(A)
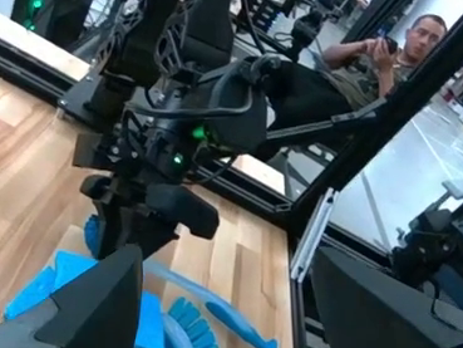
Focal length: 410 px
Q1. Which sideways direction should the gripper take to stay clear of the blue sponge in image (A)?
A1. right

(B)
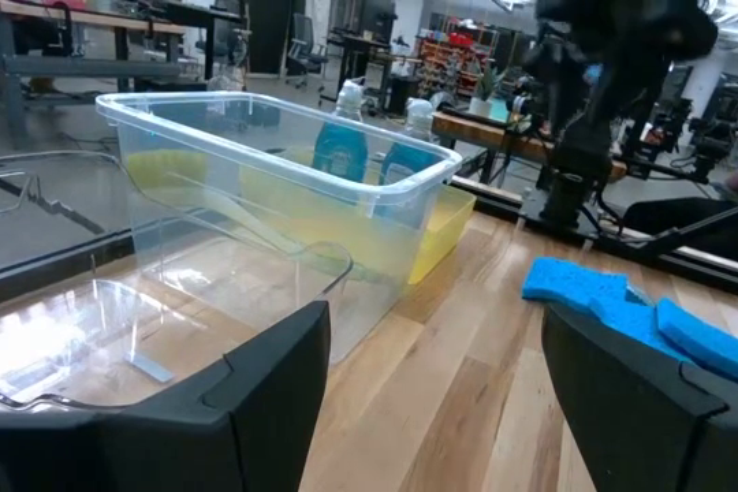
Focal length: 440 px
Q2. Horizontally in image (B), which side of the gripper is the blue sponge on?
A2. right

